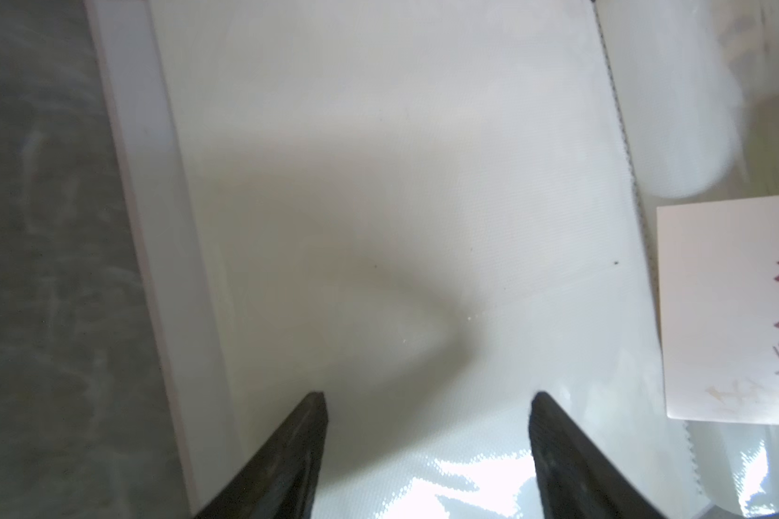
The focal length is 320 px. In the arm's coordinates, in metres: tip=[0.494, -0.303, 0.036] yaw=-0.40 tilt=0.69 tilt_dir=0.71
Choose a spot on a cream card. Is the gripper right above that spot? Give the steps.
Cream card: at (769, 264)
Going straight down, the gripper lands at: (414, 399)
Gap right in the image ≈ 0.136 m
Gap up in the image ≈ 0.041 m
Image right, in the arm's axes = (cos(yaw), sin(yaw)) = (cos(-0.40), sin(-0.40)) = (0.921, -0.389)
Image up, in the arm's axes = (-sin(yaw), cos(yaw)) = (0.389, 0.921)
Move = gap right * image right + gap up * image up = 0.136 * (0.921, -0.389) + 0.041 * (0.389, 0.921) = (0.141, -0.015) m
Goal = tip + move = (0.494, -0.303) + (0.141, -0.015) = (0.635, -0.318) m
Distance to move = sqrt(0.141^2 + (-0.015)^2) = 0.142 m
Lined up (within 0.02 m)? 0.142 >= 0.02, so no
